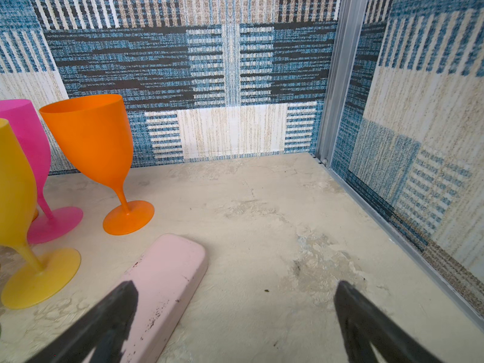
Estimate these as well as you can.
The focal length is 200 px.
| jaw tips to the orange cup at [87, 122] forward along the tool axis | 0.15 m |
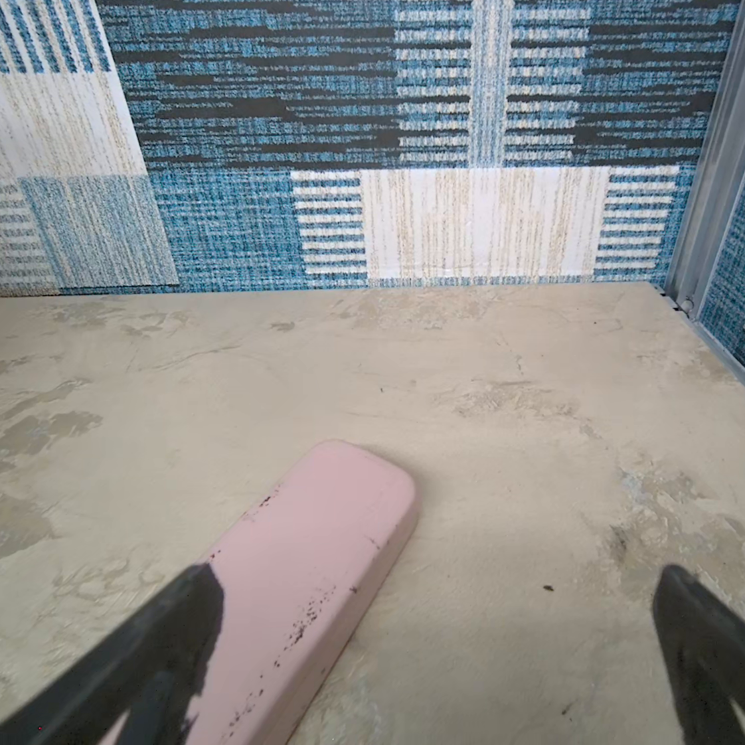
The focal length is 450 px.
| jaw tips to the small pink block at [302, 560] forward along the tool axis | 0.08 m |
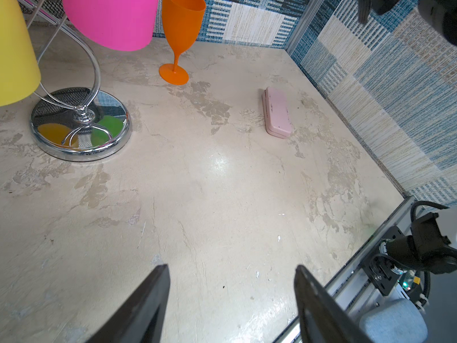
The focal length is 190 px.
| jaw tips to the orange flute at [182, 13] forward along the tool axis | 0.37 m |
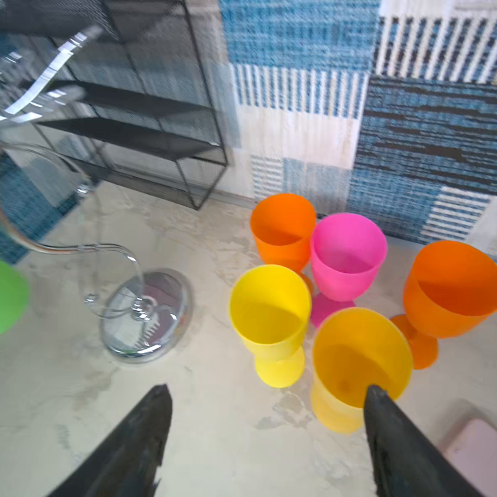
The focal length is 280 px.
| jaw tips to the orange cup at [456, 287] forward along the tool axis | 0.20 m |
